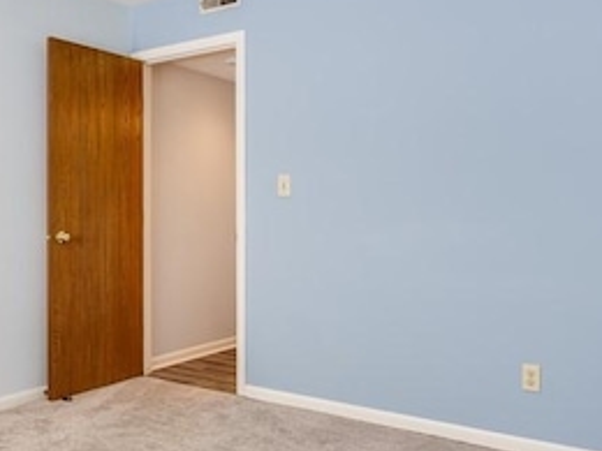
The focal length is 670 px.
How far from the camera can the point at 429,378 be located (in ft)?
11.1

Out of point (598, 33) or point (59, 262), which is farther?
point (59, 262)

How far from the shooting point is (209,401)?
3.76 meters

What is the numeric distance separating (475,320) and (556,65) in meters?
1.17

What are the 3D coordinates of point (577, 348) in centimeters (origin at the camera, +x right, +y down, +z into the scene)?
(112, 51, 308)

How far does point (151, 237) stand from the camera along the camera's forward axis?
4.46 m

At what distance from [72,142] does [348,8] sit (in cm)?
169

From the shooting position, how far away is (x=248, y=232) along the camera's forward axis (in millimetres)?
3896

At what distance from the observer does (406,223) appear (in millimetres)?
3440

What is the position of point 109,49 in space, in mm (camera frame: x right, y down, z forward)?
(-1233, -1133, 4146)

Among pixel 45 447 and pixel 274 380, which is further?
pixel 274 380

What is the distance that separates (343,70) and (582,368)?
1.76 m

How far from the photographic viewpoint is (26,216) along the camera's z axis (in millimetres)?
3545

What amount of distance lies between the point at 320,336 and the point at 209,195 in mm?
1866

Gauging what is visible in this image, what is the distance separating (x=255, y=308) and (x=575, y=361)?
160cm

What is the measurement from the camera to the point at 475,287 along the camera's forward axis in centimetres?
328

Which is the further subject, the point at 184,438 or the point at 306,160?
the point at 306,160

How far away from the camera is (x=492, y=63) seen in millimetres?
3225

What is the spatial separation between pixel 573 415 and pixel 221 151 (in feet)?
10.3

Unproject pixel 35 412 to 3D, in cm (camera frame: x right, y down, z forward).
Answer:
(-140, 98, 337)

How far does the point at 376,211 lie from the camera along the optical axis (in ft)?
11.5
